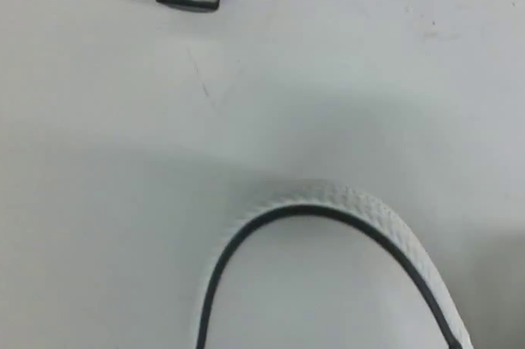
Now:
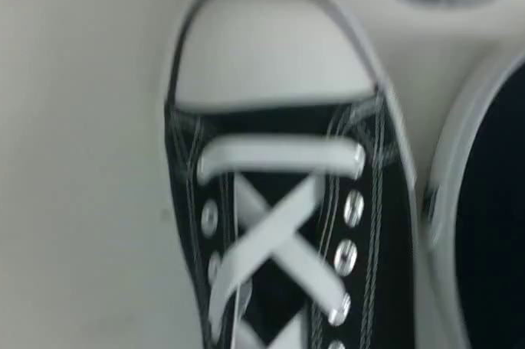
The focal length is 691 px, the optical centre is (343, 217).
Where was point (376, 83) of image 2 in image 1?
[450, 342]
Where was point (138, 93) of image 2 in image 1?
[179, 304]
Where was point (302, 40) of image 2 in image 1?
[357, 297]
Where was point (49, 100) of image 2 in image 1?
[83, 312]
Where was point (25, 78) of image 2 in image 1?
[58, 287]
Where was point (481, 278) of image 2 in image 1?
out of view
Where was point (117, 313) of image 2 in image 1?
out of view
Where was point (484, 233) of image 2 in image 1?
out of view
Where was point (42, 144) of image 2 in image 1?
out of view
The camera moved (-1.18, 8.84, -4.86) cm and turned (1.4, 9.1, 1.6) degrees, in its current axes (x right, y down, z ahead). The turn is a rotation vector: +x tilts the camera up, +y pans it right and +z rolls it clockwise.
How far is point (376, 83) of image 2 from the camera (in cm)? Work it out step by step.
Same point in image 1: (450, 342)
Lens distortion: small
Corrected for the turn = (450, 342) rotated by (-1.4, -9.1, -1.6) degrees = (343, 356)
Shift in y = 356 - 83 = 273 px
Pixels from centre = 356 - 217 = 139 px
Depth = (focal length · move down - pixels from centre · move ahead) / shift = (691 · 8.84 - 139 · (-4.86)) / 273 = (6108.44 - (-675.54)) / 273 = 6783.98 / 273 = 24.8 cm
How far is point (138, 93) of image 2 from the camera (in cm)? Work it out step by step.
Same point in image 1: (179, 304)
Lens distortion: small
Corrected for the turn = (179, 304) rotated by (-1.4, -9.1, -1.6) degrees = (60, 333)
Shift in y = 333 - 93 = 240 px
Pixels from centre = 333 - 217 = 116 px
Depth = (focal length · move down - pixels from centre · move ahead) / shift = (691 · 8.84 - 116 · (-4.86)) / 240 = (6108.44 - (-563.76)) / 240 = 6672.2 / 240 = 27.8 cm
